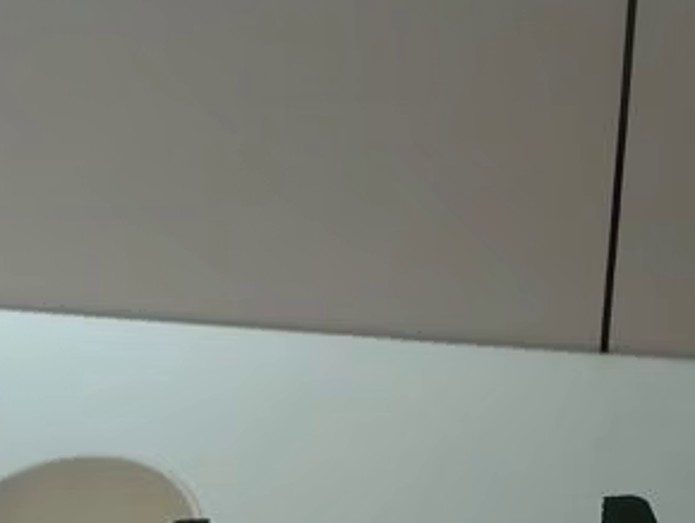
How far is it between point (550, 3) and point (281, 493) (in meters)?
0.271

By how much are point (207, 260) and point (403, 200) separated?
0.131 meters

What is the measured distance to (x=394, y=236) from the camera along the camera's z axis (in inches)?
20.97

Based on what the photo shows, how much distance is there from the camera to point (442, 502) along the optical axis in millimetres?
459

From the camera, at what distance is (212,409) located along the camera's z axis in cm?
52.7

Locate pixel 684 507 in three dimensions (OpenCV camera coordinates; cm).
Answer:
(16.1, 11.8, 44.5)

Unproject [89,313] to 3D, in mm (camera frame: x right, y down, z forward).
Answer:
(-164, 33, 612)

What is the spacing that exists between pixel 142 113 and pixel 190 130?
2.8cm

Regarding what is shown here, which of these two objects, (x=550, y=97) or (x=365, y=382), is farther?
(x=365, y=382)

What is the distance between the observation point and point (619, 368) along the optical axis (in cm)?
53.1

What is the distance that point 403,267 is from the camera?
0.542m

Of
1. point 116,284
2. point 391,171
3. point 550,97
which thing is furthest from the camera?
point 116,284

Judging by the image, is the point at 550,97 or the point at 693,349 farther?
the point at 693,349

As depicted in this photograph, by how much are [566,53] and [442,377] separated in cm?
19.3

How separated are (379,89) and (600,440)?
0.214m

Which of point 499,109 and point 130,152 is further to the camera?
point 130,152

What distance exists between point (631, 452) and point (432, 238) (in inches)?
6.13

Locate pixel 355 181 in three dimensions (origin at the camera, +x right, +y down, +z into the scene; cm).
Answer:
(0.5, -4.4, 51.8)

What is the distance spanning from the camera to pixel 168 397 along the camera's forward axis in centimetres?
53.7

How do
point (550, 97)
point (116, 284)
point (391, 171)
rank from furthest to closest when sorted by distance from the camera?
point (116, 284)
point (391, 171)
point (550, 97)

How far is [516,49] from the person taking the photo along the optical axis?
18.01 inches

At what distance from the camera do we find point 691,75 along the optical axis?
0.444m

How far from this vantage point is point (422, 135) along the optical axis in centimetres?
49.4
